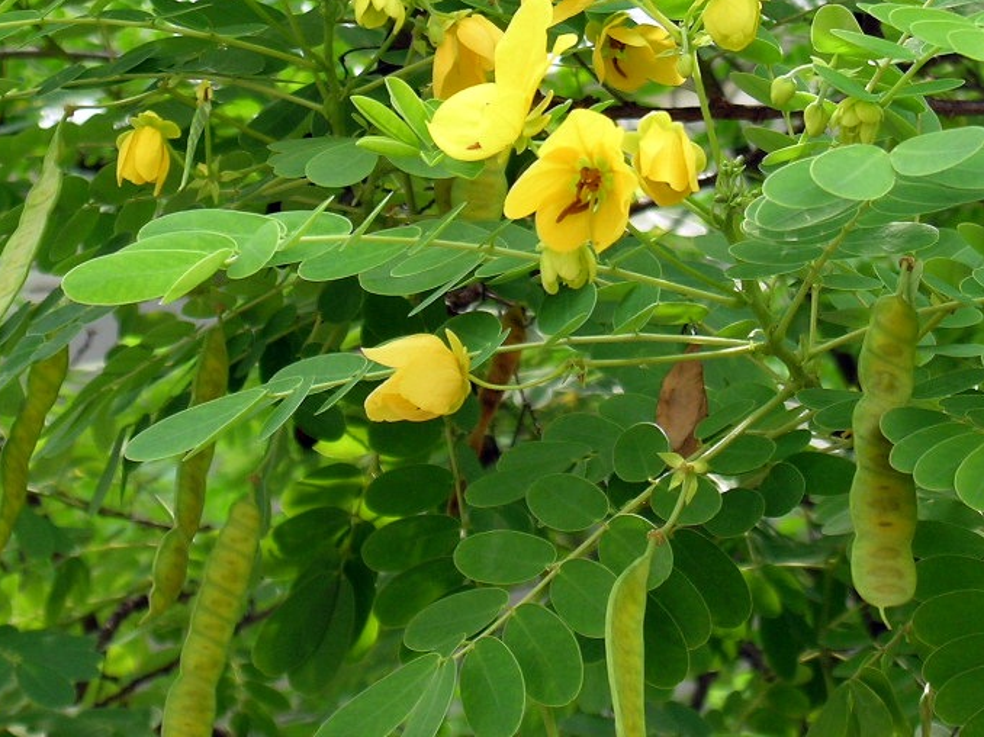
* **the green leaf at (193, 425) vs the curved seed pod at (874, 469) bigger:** The curved seed pod.
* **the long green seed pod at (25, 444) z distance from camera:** 81 centimeters.
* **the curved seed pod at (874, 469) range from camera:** 64 centimeters.
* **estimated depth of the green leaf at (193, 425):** 64 centimeters.
